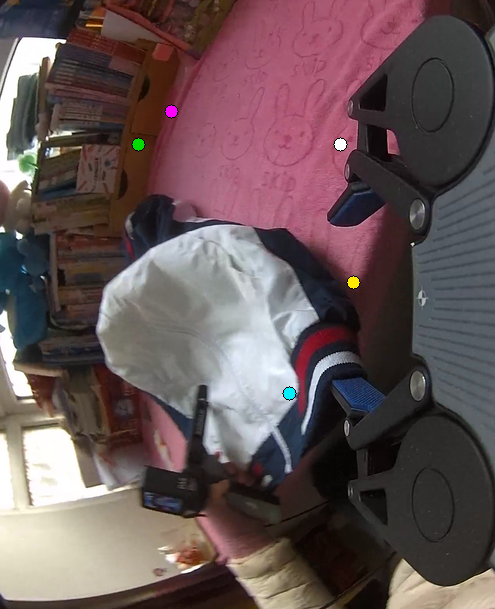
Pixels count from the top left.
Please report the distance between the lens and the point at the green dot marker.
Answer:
574 mm
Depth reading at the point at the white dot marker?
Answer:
219 mm
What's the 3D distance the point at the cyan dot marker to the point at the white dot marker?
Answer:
237 mm
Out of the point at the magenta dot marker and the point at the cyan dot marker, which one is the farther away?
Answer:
the point at the magenta dot marker
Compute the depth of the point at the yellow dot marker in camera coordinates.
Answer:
225 mm
